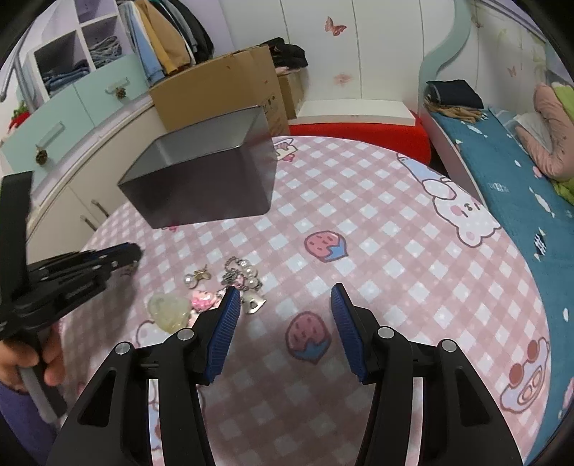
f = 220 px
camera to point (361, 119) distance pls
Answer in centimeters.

99.1 centimeters

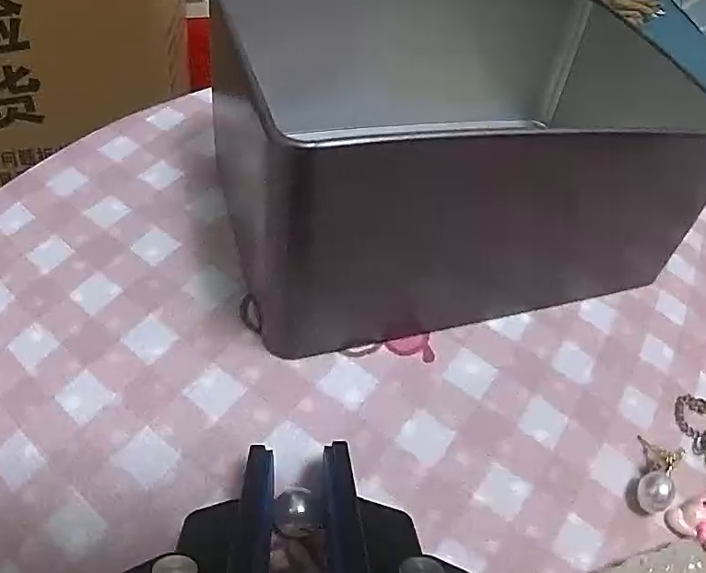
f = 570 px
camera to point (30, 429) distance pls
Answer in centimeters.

12.5 centimeters

